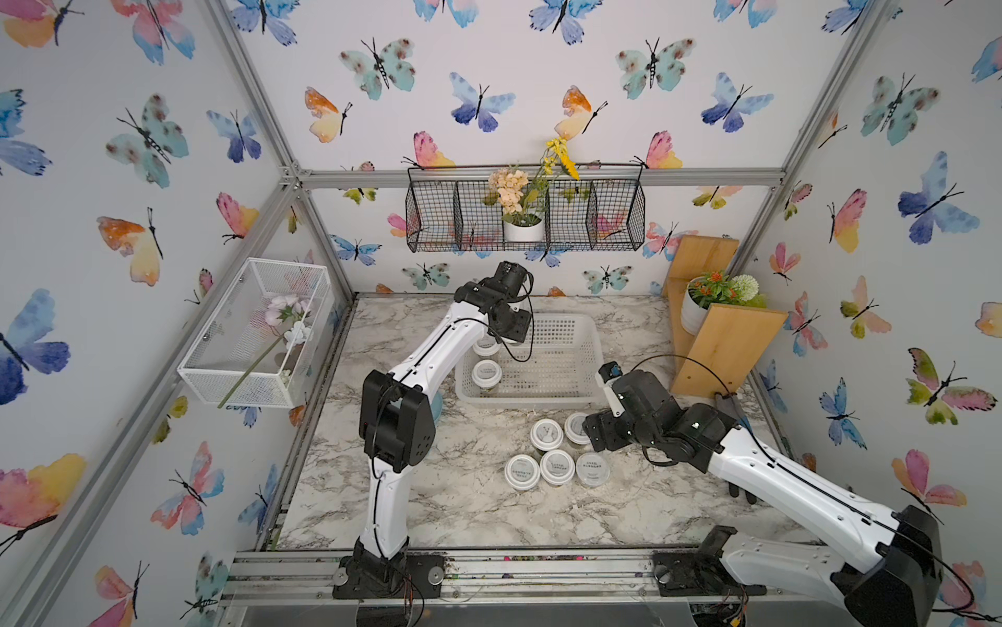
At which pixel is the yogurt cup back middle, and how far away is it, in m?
(545, 434), 0.871 m
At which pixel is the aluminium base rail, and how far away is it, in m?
(516, 578), 0.763 m
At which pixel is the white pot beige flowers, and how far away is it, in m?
(521, 195), 0.838 m
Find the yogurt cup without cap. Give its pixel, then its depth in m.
(592, 469), 0.838 m
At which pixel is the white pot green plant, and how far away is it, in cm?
(701, 291), 94.3 cm
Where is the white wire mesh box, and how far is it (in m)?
(269, 333), 0.750 m
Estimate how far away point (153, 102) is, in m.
0.626
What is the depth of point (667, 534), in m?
0.803
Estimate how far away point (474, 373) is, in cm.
95.5
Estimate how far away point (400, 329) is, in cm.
115.4
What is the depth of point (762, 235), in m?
1.071
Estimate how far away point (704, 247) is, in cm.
108.0
